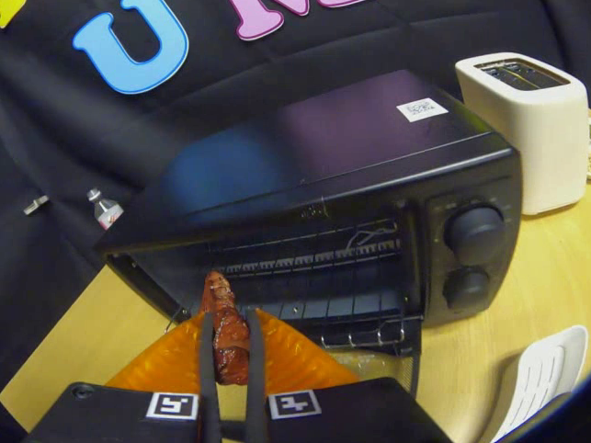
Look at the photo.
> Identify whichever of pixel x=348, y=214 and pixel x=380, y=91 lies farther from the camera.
Pixel x=380, y=91
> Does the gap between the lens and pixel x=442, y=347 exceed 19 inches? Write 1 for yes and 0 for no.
0
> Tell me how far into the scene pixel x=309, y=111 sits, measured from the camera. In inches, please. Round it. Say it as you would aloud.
Eleven inches
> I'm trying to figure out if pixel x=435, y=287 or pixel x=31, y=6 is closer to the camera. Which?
Pixel x=435, y=287
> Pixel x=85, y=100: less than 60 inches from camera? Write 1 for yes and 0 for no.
1
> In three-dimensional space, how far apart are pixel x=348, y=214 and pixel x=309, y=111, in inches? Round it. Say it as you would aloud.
Seven inches
